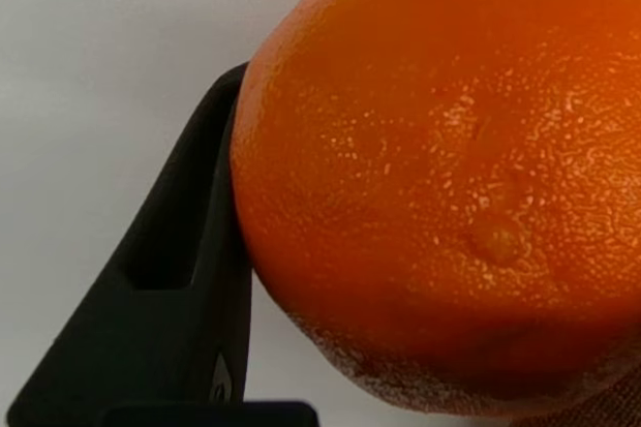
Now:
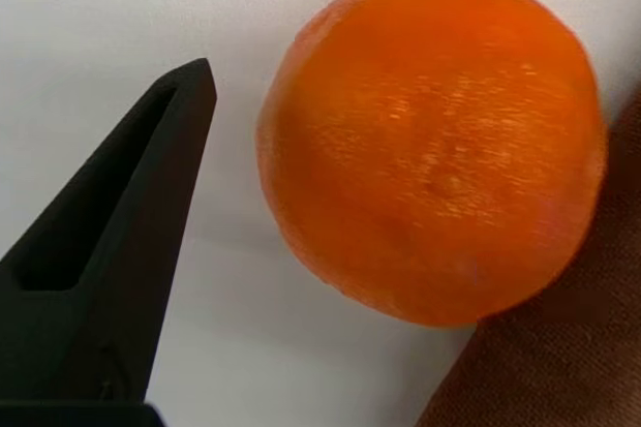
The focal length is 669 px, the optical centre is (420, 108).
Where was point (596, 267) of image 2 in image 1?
out of view
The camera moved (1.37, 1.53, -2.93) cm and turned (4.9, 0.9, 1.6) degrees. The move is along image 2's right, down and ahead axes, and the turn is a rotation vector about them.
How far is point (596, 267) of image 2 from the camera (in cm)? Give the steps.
Match in image 1: out of view, so can't triangulate
Depth ≈ 16.0 cm
